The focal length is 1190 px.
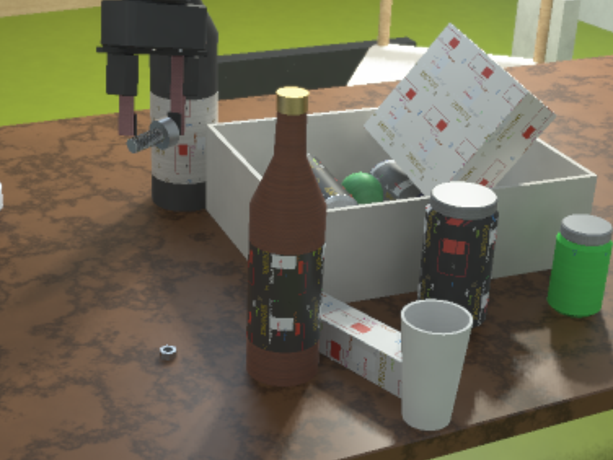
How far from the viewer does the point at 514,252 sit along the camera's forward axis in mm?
1447

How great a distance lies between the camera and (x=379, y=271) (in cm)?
137.8

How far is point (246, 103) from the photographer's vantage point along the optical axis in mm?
1994

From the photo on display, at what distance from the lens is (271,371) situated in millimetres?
1204

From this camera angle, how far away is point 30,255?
4.771ft

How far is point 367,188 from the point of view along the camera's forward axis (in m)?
1.473

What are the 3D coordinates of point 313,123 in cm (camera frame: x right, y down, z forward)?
(1.0, -14.3, 160.5)

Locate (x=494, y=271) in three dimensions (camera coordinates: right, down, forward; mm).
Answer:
(230, 51, 1448)

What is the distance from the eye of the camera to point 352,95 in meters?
2.057

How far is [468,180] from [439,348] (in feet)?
1.218

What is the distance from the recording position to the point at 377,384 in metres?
1.219

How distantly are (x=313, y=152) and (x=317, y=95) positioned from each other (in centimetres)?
44.3

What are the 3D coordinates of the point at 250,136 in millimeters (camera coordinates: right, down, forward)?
(-74, -124, 1575)

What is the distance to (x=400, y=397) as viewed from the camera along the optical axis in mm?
1198

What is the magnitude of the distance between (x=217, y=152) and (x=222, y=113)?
434 mm
